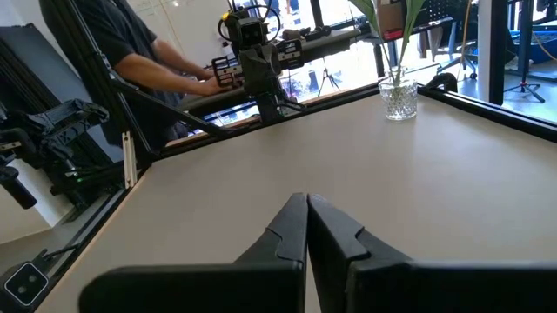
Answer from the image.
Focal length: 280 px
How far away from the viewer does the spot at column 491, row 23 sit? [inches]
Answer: 79.3 inches
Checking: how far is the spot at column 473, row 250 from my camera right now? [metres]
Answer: 0.263 metres
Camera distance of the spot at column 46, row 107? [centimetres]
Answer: 263.1 centimetres
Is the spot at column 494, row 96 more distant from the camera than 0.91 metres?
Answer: yes
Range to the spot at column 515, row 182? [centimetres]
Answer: 32.7 centimetres
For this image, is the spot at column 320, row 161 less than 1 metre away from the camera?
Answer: yes
